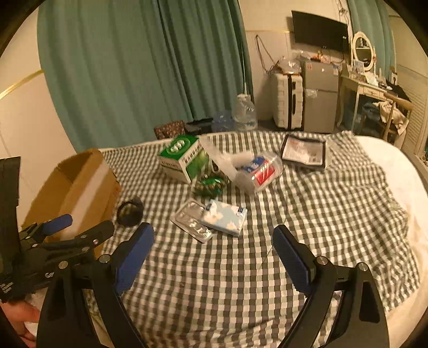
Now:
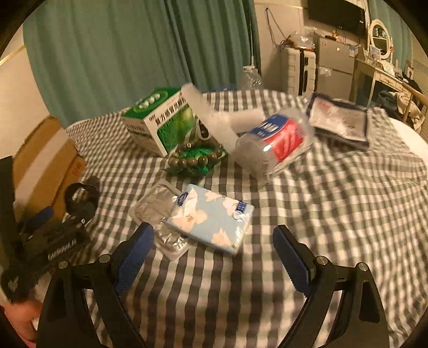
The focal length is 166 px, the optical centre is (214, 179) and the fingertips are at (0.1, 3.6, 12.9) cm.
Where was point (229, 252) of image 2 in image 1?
[236, 233]
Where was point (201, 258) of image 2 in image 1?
[220, 239]
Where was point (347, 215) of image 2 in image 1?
[304, 211]
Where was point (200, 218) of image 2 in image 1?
[219, 217]
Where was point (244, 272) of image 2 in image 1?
[245, 244]
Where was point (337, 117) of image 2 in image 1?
[303, 149]
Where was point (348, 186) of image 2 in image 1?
[305, 195]
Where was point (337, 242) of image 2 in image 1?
[296, 225]
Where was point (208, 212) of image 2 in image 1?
[223, 213]
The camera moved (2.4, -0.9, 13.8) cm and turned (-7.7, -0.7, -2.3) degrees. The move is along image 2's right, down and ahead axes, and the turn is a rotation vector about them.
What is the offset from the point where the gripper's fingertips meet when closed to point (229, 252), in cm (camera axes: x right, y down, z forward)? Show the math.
Same point in image 1: (236, 233)
Lens distortion: small
Corrected for the turn = (236, 233) rotated by (7.7, 0.7, 2.3) degrees = (236, 210)
Disparity in y = 210 − 252 = -42 px
Pixels from centre = 210 − 179 = 31 px
Depth = (focal length × move down − pixels from centre × move ahead) / disparity = (166 × (-0.9) − 31 × 13.8) / (-42) = (-149.4 − 427.8) / (-42) = -577.2 / (-42) = 13.7 cm
Right of the camera ≈ 1.4 cm
Down from the camera ≈ 6.6 cm
From the fingertips = (right, down, depth) − fingertips = (1.4, 6.6, 13.7) − (0.1, 3.6, 12.9) = (1.3, 3.0, 0.8) cm
Between the fingers? no
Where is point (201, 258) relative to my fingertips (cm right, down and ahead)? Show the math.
Same point in image 1: (220, 239)
Lens distortion: small
Corrected for the turn = (220, 239) rotated by (7.7, 0.7, 2.3) degrees = (220, 215)
Disparity in y = 215 − 258 = -43 px
Pixels from centre = 215 − 179 = 36 px
Depth = (focal length × move down − pixels from centre × move ahead) / disparity = (166 × (-0.9) − 36 × 13.8) / (-43) = (-149.4 − 496.8) / (-43) = -646.2 / (-43) = 15.0 cm
Right of the camera ≈ -1.3 cm
Down from the camera ≈ 7.8 cm
From the fingertips = (right, down, depth) − fingertips = (-1.3, 7.8, 15.0) − (0.1, 3.6, 12.9) = (-1.4, 4.2, 2.1) cm
Between the fingers? no
